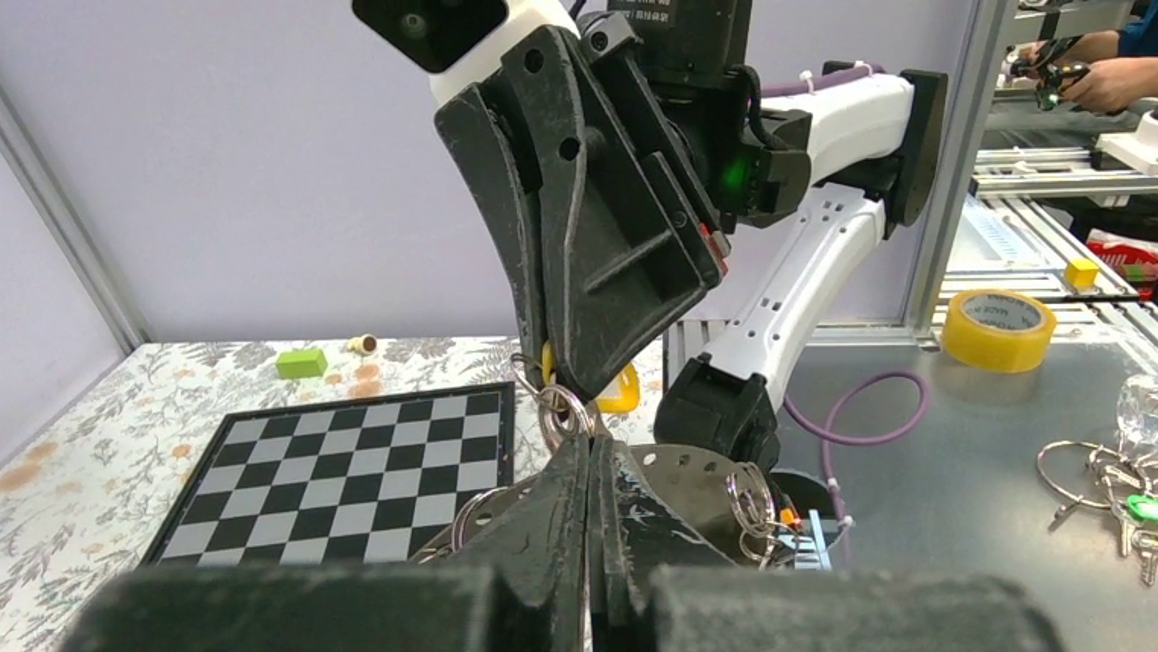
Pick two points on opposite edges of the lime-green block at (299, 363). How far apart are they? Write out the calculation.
True size ≈ 6.1 cm
Endpoints: (276, 366), (325, 361)
Size in pixels = √((325 − 276)² + (366 − 361)²) = 49 px
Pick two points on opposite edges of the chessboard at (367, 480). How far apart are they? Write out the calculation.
True size ≈ 31.4 cm
Endpoints: (176, 501), (510, 465)
Size in pixels = √((510 − 176)² + (501 − 465)²) = 336 px
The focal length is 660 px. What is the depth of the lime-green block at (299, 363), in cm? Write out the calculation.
Depth = focal length × true size / size in pixels = 660 × 6.1 / 49 = 82.2 cm
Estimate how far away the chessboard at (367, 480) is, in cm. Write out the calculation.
Depth = focal length × true size / size in pixels = 660 × 31.4 / 336 = 61.7 cm
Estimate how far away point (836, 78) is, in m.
0.45
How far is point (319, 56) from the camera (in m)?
0.68
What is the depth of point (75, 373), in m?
0.81
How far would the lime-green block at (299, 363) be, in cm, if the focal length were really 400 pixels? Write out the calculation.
Depth = focal length × true size / size in pixels = 400 × 6.1 / 49 = 49.8 cm
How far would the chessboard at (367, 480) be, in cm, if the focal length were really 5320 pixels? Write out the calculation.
Depth = focal length × true size / size in pixels = 5320 × 31.4 / 336 = 497.2 cm
